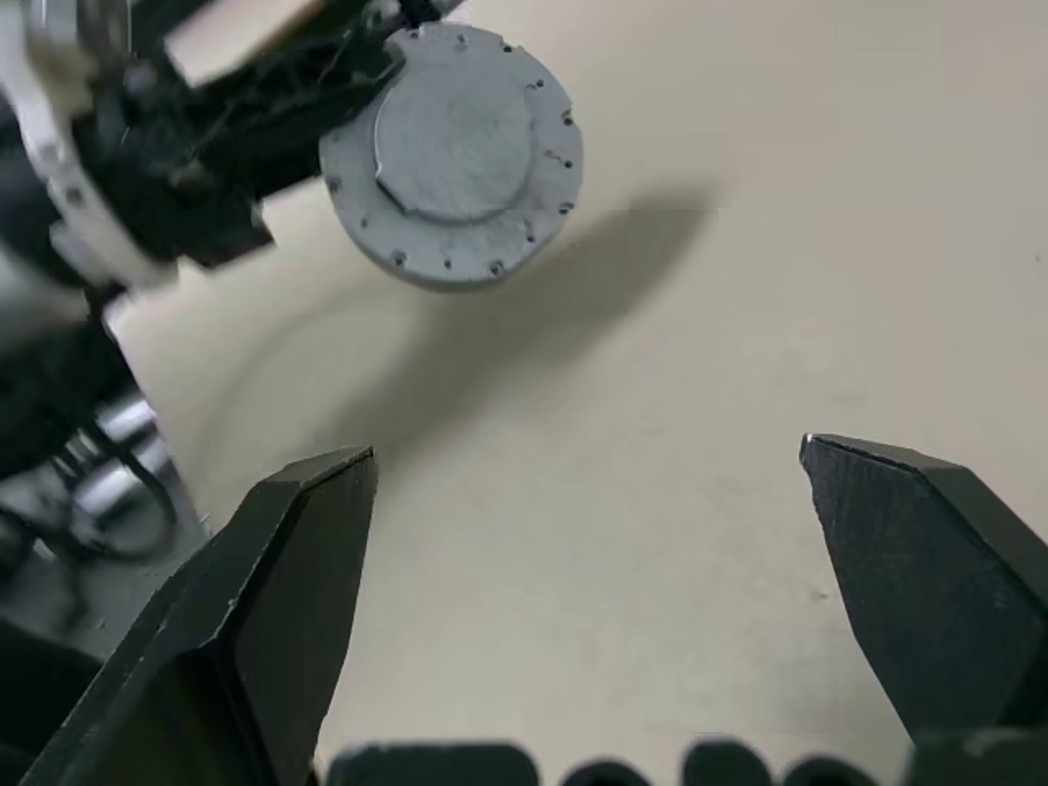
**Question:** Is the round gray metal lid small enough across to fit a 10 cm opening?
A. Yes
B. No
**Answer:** A. Yes

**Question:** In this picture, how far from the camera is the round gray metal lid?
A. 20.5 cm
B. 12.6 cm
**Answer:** A. 20.5 cm

